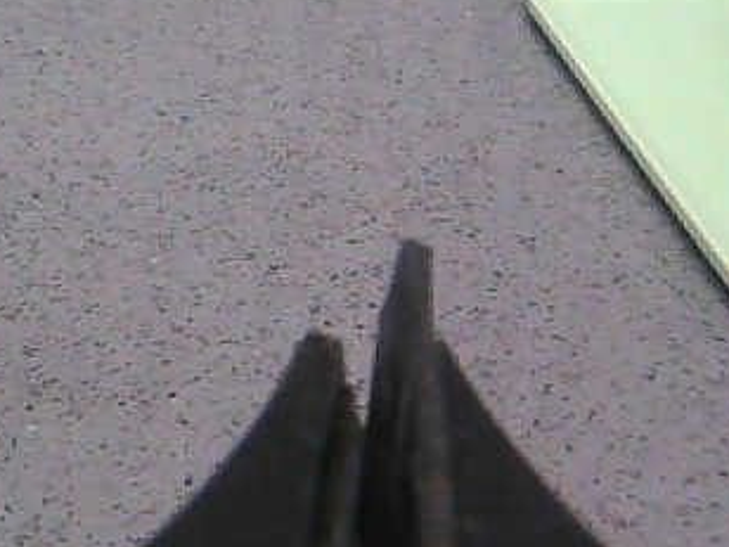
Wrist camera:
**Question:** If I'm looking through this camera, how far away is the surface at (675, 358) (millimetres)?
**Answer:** 382 millimetres.

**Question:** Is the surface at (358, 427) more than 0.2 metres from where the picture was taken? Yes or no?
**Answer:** No.

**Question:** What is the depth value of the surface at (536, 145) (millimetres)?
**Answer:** 472 millimetres.

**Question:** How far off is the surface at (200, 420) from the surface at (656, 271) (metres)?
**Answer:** 0.172 metres.

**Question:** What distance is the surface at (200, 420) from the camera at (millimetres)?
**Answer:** 350 millimetres.

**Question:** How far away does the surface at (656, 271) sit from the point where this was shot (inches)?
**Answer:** 16.3 inches.

